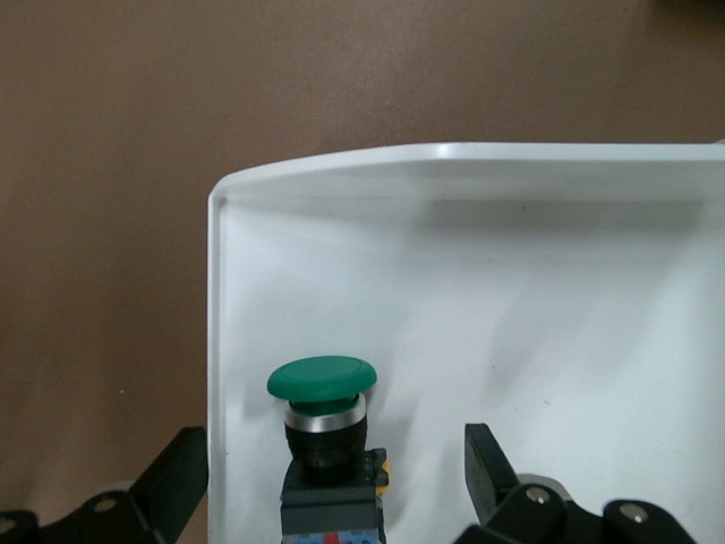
- Would panning the wrist camera slightly right bring the white tray at (527, 289) nearer the image centre?
- Yes
- Suppose a fan blew on the white tray at (527, 289) from the side that faces away from the centre of the picture. Which way would it get pushed, left or right?
- Left
